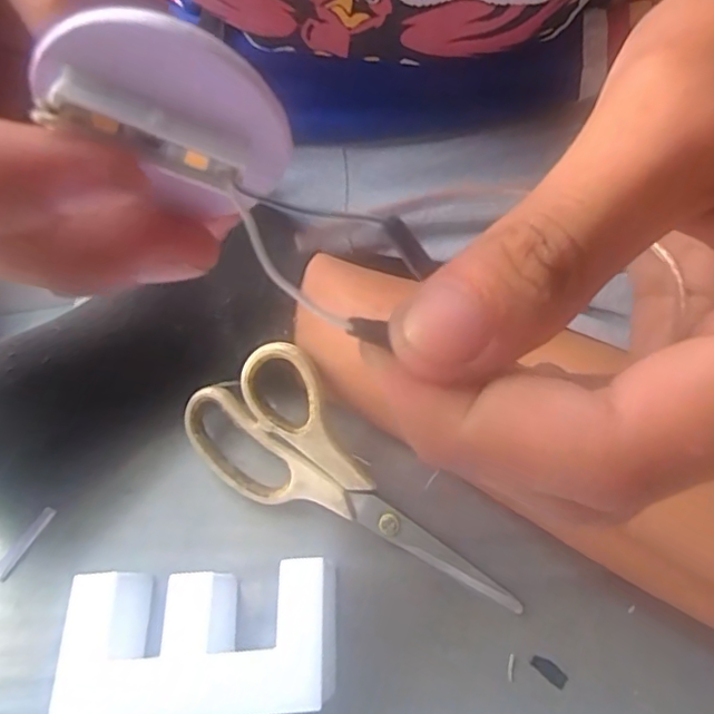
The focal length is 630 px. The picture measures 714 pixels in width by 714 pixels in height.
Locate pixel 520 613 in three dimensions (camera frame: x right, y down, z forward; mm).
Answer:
(80, 119, 311)

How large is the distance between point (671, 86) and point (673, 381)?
0.136ft

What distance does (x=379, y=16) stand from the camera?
0.250 metres

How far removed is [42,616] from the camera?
0.347 m

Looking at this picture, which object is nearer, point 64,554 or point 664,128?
point 664,128

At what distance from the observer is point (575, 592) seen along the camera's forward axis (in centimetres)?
31.3

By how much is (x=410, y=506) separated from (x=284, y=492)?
0.064 m

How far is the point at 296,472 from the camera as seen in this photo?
0.332 meters

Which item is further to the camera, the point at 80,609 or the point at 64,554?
the point at 64,554

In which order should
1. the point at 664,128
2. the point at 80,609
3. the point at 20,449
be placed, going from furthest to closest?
the point at 20,449 → the point at 80,609 → the point at 664,128

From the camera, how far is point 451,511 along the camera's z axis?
0.333m

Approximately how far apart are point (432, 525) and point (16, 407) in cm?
20.8

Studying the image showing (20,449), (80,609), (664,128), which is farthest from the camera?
(20,449)

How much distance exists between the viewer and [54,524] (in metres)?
0.358

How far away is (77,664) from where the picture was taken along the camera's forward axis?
29.6 cm

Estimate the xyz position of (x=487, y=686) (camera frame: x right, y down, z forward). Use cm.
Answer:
(6.2, 14.8, 30.8)

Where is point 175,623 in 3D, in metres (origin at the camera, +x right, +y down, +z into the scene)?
(-0.074, 0.109, 0.295)

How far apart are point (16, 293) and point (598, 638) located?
1.222 meters

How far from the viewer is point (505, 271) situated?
0.294 ft

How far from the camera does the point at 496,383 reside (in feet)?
0.299

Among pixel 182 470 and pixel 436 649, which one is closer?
pixel 436 649

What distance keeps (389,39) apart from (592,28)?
0.113m

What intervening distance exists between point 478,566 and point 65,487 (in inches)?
8.57
